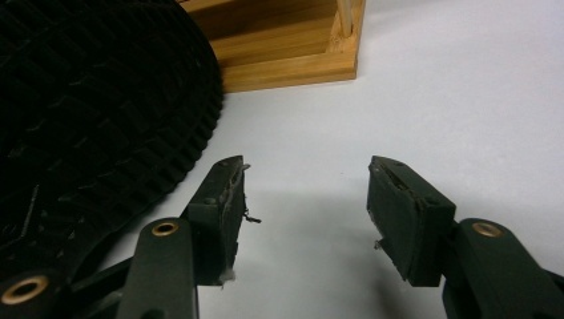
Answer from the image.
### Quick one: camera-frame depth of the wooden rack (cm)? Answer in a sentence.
The distance between the lens and the wooden rack is 24.0 centimetres.

